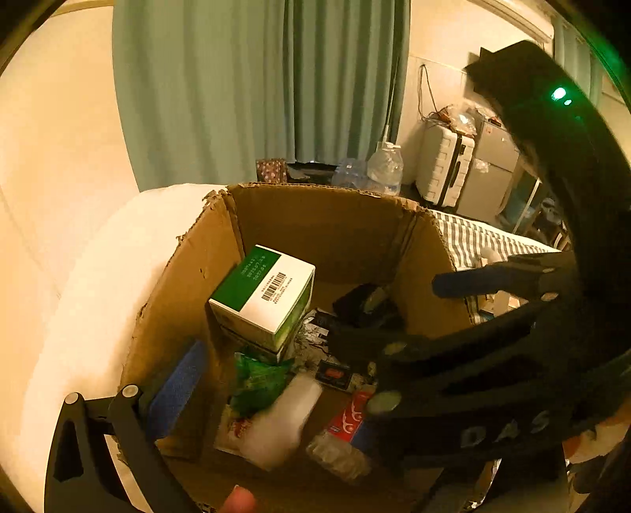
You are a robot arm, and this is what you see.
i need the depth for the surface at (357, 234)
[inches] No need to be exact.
10 inches

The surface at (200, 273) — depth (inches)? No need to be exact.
8 inches

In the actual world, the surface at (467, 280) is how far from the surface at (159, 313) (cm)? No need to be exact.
20 centimeters

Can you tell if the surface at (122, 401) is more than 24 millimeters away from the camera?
yes

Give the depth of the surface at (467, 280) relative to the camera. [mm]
133 millimeters

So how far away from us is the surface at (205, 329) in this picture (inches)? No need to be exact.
8 inches

